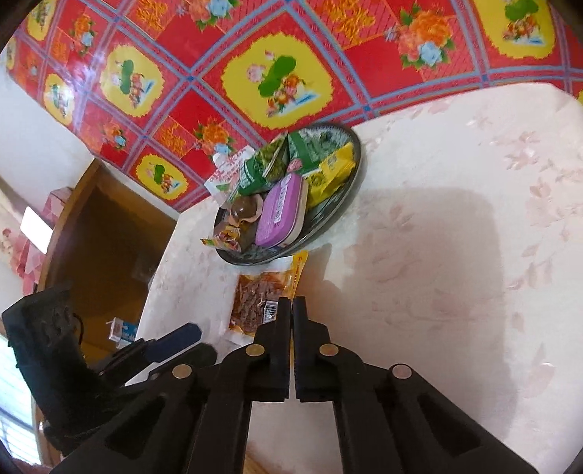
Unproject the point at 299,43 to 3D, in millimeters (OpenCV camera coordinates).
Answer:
(7, -189, 169)

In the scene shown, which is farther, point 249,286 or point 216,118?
point 216,118

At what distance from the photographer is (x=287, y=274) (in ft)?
0.522

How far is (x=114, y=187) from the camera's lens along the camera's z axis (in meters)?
0.403

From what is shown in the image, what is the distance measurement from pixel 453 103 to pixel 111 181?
600 millimetres

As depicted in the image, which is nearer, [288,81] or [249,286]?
[249,286]

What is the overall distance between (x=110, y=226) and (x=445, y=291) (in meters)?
0.731

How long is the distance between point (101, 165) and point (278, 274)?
48.3 cm

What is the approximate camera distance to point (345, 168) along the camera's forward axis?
152 millimetres

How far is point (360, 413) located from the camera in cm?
4.7

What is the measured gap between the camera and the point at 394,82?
0.184 meters

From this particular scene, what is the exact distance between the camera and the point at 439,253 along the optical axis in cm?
11.2

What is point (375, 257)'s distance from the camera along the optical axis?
13.8 cm

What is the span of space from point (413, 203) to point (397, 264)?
4.4 cm

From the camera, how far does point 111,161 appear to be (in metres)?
0.352

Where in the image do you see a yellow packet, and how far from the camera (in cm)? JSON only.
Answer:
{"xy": [330, 170], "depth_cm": 15.7}

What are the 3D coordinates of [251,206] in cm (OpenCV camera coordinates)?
(-3.5, -2.6, 19.9)

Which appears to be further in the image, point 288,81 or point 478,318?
point 288,81
